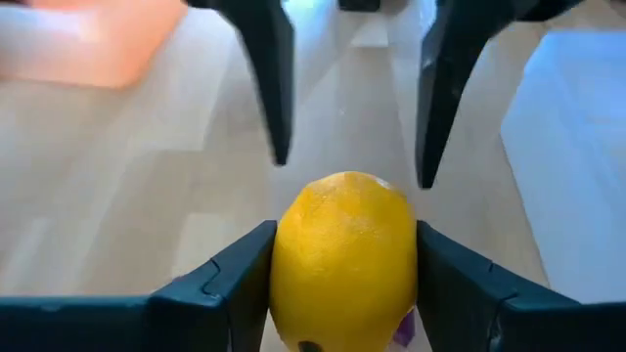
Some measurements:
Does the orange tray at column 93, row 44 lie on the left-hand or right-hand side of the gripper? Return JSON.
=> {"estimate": "left"}
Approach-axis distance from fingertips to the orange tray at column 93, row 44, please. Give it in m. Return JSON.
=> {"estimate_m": 0.144}
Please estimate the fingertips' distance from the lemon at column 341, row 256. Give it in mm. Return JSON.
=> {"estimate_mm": 32}
